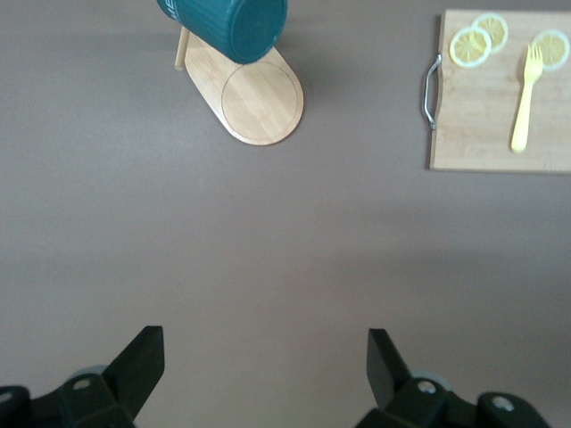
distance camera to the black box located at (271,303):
Can't see any black box.
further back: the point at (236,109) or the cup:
The point at (236,109).
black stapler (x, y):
Black stapler not visible.
